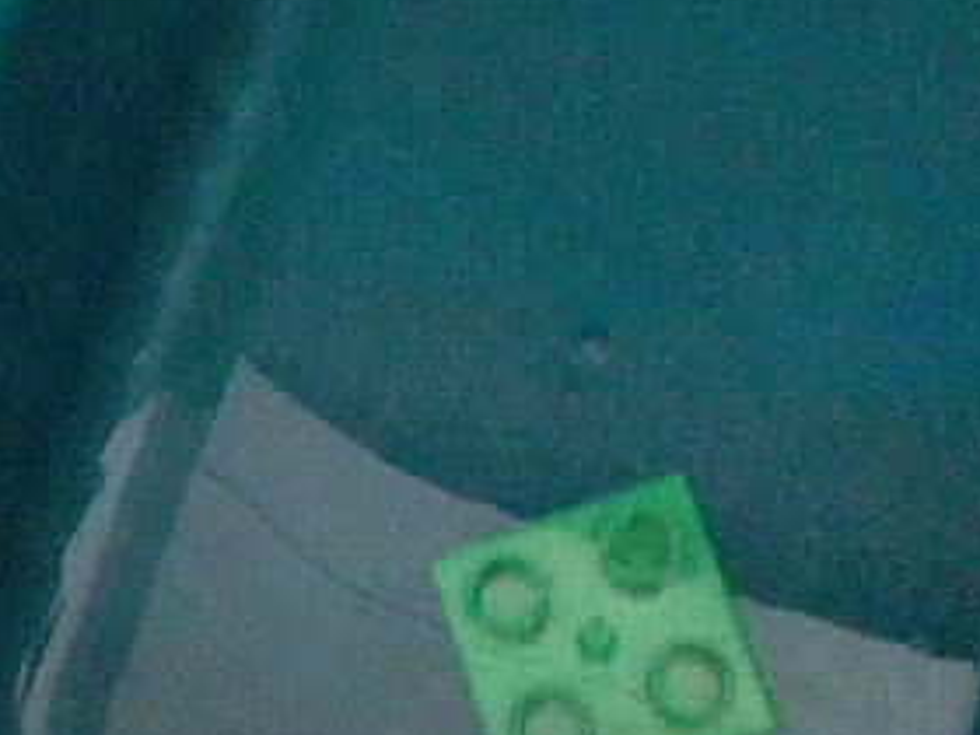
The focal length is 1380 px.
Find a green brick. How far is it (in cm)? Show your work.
Pixel: (614, 670)
Endpoints: (470, 691), (733, 603)
Apparent size = sqrt((733 - 470)^2 + (691 - 603)^2) = 277 px
Real size ≈ 3.1 cm
Depth = focal length * real size / apparent size = 1380 * 3.1 / 277 = 15.4 cm
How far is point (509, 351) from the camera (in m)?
0.205
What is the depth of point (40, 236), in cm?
19.2
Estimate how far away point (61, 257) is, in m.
0.198
